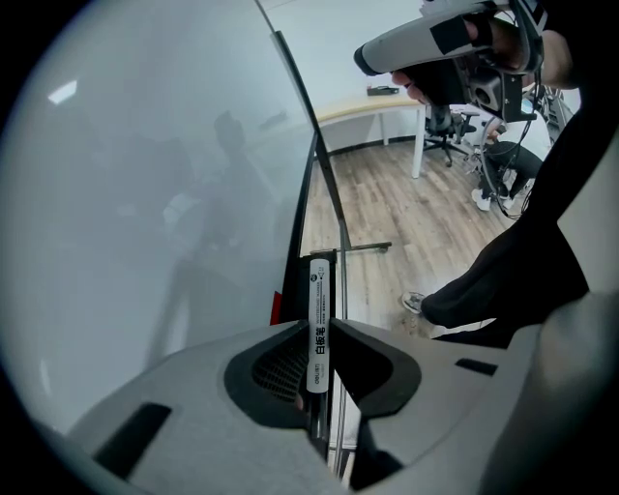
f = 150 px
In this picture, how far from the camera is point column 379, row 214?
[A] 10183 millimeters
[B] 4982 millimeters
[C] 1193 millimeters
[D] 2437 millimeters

[C]

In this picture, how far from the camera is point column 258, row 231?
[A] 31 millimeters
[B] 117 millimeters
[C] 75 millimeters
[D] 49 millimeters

[B]

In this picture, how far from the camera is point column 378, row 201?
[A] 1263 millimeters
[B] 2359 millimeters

[A]

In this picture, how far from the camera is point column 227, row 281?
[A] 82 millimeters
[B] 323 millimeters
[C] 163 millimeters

[A]

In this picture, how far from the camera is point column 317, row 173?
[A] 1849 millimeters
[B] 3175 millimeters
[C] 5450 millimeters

[A]

